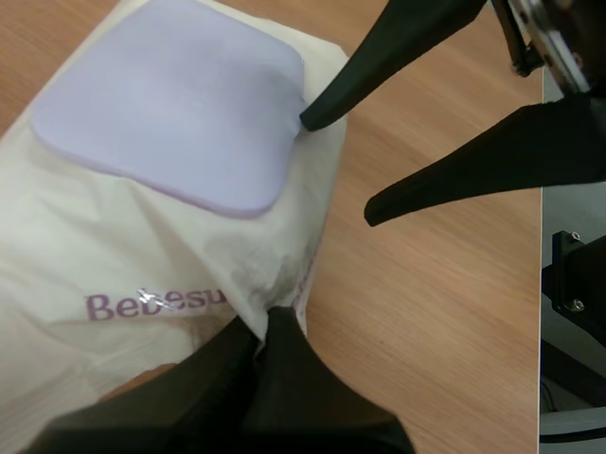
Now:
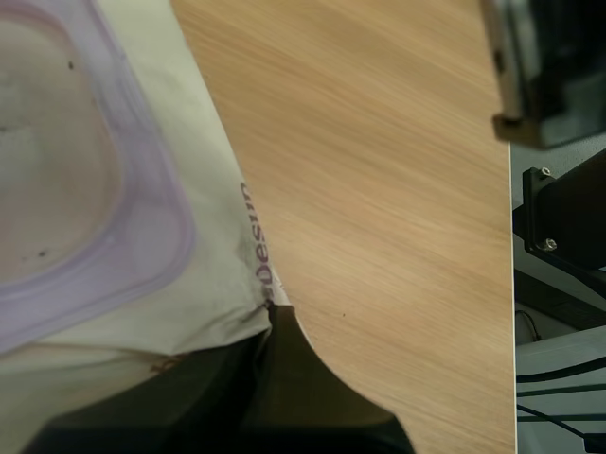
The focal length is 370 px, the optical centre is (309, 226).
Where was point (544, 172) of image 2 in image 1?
[574, 236]
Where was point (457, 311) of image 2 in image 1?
[485, 355]
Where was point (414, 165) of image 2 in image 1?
[452, 215]
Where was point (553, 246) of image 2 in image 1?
[580, 307]
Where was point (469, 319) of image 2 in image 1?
[496, 364]
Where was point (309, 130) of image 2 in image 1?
[361, 173]
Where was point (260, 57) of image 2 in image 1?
hidden
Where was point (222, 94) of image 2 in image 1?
hidden
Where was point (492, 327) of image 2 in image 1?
[518, 376]
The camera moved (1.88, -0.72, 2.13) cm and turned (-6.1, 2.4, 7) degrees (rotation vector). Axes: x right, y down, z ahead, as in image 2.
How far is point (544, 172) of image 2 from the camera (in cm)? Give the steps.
Match in image 1: (574, 236)
Lens distortion: small
Corrected for the turn = (574, 236) rotated by (6.1, -2.4, -7) degrees = (550, 166)
Parallax in x = 550 - 544 = 6 px, too small to triangulate
Depth ≈ 29.0 cm
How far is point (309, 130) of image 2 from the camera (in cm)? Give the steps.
Match in image 1: (361, 173)
Lens distortion: small
Corrected for the turn = (361, 173) rotated by (6.1, -2.4, -7) degrees = (337, 127)
Parallax in x = 337 - 309 = 28 px
Pixels from centre = 337 - 309 = 28 px
Depth = (focal length * move right - pixels from centre * move ahead) / parallax = (370 * 1.88 - 28 * 2.13) / 28 = (695.6 - 59.64) / 28 = 635.96 / 28 = 22.7 cm
